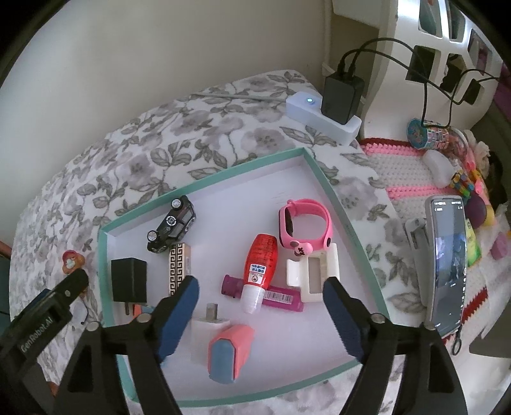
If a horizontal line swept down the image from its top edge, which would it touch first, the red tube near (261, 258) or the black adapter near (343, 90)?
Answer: the black adapter
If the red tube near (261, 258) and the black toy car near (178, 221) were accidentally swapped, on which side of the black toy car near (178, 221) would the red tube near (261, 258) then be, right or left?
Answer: left
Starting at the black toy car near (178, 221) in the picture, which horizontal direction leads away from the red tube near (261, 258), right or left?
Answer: left
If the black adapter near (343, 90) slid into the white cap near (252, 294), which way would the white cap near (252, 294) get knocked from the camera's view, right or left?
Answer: left
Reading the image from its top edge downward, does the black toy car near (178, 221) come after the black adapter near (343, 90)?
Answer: yes
